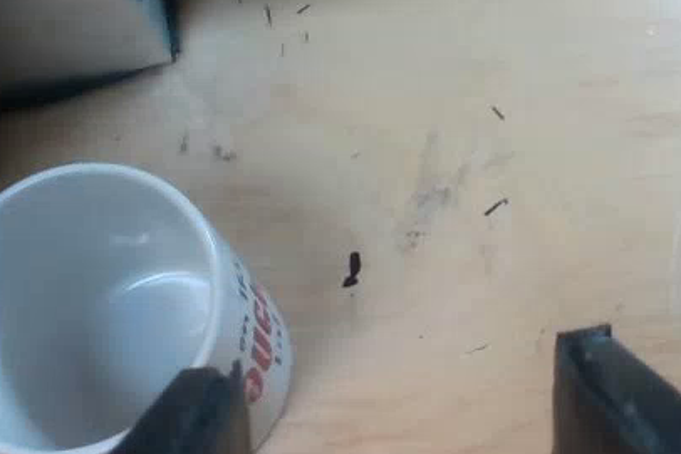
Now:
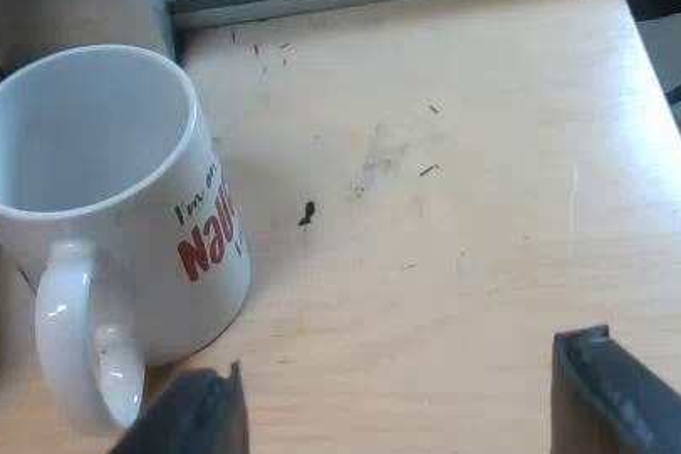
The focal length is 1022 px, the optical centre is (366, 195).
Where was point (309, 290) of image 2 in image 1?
[362, 381]
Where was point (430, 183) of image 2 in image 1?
[498, 225]
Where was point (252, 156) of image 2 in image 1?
[278, 182]
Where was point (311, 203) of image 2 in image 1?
[355, 255]
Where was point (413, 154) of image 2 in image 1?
[475, 181]
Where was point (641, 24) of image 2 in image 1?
out of view
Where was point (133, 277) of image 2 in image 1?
out of view
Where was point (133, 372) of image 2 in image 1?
out of view
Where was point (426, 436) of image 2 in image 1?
out of view
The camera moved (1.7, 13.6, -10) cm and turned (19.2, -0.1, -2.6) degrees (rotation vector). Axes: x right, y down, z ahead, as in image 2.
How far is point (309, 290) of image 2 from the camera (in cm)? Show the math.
Same point in image 1: (362, 381)
Lens distortion: small
Without the rotation = (362, 381) rotated by (-19.2, 0.1, 2.6) degrees = (345, 773)
Disparity in y = 773 − 290 = 483 px
Pixels from centre = 773 − 195 = 578 px
Depth = (focal length × move down − pixels from centre × move ahead) ÷ disparity = (1022 × 13.6 − 578 × (-10)) ÷ 483 = (13899.2 − (-5780)) ÷ 483 = 19679.2 ÷ 483 = 40.7 cm
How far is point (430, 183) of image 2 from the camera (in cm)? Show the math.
Same point in image 1: (498, 225)
Lens distortion: small
Without the rotation = (498, 225) rotated by (-19.2, 0.1, 2.6) degrees = (499, 592)
Disparity in y = 592 − 183 = 409 px
Pixels from centre = 592 − 195 = 397 px
Depth = (focal length × move down − pixels from centre × move ahead) ÷ disparity = (1022 × 13.6 − 397 × (-10)) ÷ 409 = (13899.2 − (-3970)) ÷ 409 = 17869.2 ÷ 409 = 43.7 cm
